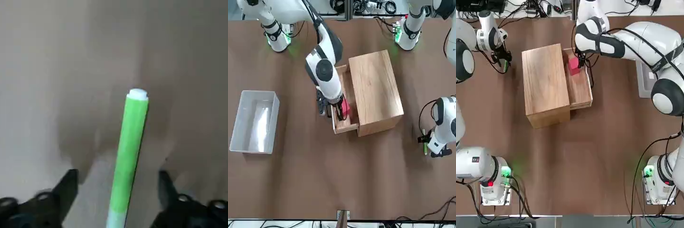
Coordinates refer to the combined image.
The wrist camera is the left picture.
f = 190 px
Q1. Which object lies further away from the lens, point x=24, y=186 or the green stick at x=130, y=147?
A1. Point x=24, y=186

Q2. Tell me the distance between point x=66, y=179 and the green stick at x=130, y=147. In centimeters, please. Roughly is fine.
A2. 5 cm

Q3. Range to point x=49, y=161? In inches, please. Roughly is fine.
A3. 6 in

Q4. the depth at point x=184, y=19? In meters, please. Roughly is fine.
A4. 0.11 m

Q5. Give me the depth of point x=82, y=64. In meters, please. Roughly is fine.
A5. 0.13 m

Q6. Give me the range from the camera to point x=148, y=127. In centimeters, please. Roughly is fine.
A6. 13 cm

